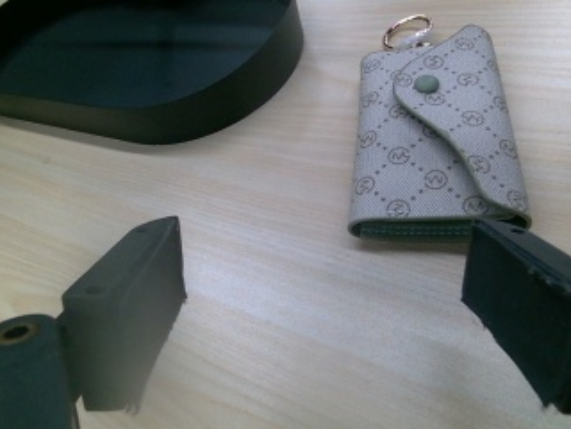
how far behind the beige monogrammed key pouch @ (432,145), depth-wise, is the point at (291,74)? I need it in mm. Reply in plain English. Close to 83 mm.
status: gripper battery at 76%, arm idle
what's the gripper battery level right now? 76%
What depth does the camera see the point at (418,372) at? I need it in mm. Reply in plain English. It's about 133 mm away.
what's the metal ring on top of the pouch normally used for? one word Attaching
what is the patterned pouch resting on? The pouch is resting on a light wood-grain surface.
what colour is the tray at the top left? black
